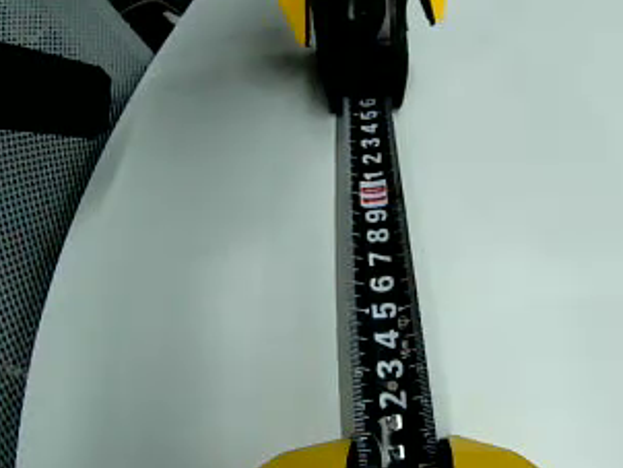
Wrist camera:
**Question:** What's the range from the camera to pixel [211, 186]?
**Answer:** approx. 20.8 centimeters

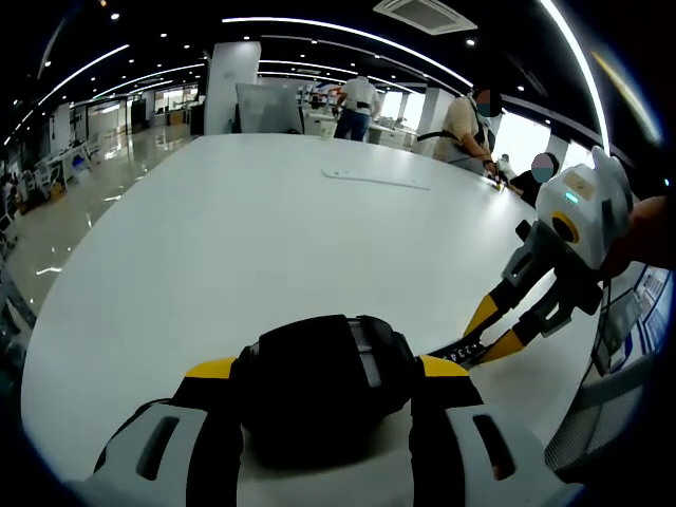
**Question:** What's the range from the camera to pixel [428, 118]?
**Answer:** approx. 474.1 centimeters

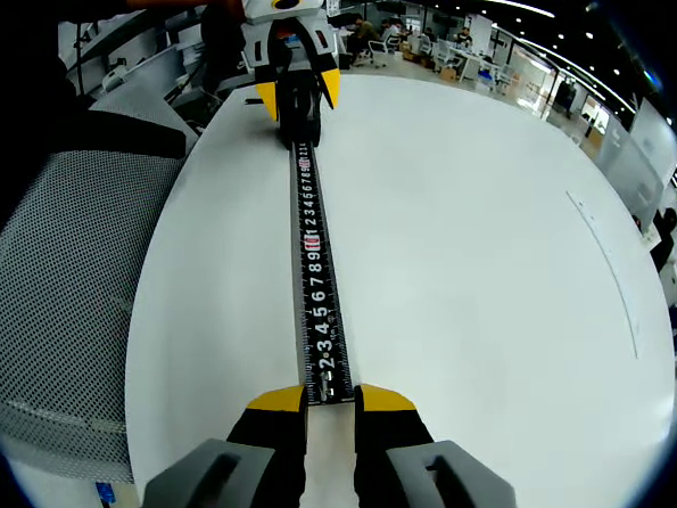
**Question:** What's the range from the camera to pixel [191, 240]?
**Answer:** approx. 18.2 centimeters

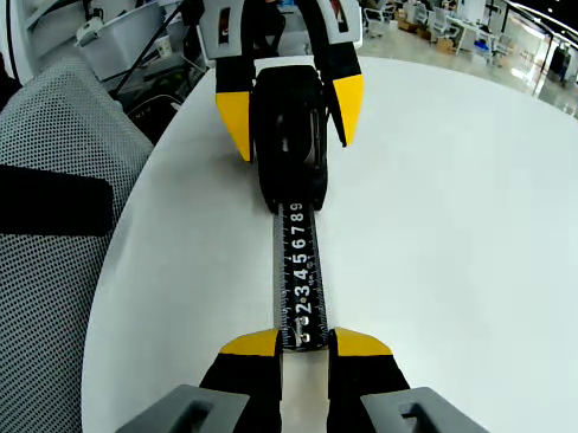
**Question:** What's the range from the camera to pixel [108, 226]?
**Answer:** approx. 13.6 centimeters

